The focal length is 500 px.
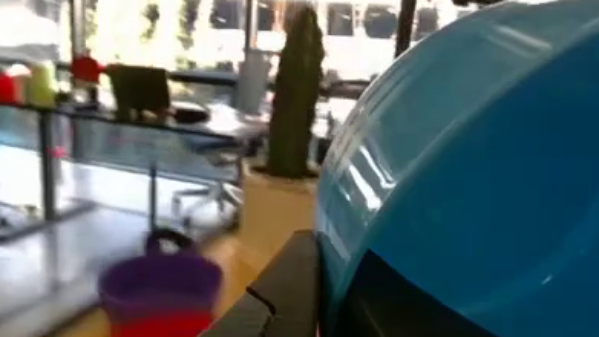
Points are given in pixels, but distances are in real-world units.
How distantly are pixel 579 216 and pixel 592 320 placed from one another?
27 millimetres

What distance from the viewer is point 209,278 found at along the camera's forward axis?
19.21 inches

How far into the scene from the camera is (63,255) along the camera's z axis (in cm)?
236.7

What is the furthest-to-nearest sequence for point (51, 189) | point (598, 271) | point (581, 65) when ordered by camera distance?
point (51, 189) > point (598, 271) > point (581, 65)

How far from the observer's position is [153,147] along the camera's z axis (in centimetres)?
349.4

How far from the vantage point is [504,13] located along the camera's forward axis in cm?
8.6

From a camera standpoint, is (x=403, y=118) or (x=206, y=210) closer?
(x=403, y=118)

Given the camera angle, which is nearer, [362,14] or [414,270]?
[414,270]

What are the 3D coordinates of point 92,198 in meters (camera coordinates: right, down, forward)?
(-1.321, 0.191, 3.093)

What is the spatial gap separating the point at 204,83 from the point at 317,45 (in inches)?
115.74

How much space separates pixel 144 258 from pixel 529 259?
42.8cm

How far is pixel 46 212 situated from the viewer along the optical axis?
105.74 inches

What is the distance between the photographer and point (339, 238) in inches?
3.34

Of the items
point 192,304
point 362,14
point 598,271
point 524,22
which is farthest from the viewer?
point 362,14

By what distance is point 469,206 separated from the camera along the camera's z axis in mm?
128

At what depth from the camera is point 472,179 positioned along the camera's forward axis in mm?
125

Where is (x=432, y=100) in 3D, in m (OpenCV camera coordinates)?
(0.021, -0.011, 0.081)

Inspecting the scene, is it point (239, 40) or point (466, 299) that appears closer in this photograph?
point (466, 299)

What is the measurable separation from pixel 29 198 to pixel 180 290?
2.786m

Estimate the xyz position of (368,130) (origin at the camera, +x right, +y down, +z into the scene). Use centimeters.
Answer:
(1.3, -0.7, 9.3)

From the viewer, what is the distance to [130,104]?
2.297m

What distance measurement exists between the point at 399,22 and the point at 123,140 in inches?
106.01

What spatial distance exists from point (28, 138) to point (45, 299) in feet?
5.322
